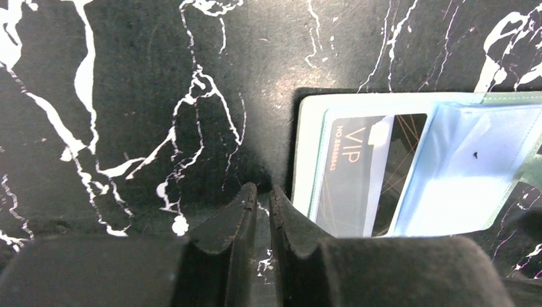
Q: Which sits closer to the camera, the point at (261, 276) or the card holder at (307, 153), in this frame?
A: the card holder at (307, 153)
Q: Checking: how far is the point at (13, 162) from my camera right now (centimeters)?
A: roughly 12.2 centimeters
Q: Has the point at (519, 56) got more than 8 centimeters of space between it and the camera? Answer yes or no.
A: yes
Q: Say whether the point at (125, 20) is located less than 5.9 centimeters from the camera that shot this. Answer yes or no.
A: no
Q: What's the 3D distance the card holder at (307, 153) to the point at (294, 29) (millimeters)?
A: roughly 57 millimeters
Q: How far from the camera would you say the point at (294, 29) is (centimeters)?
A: roughly 11.6 centimeters
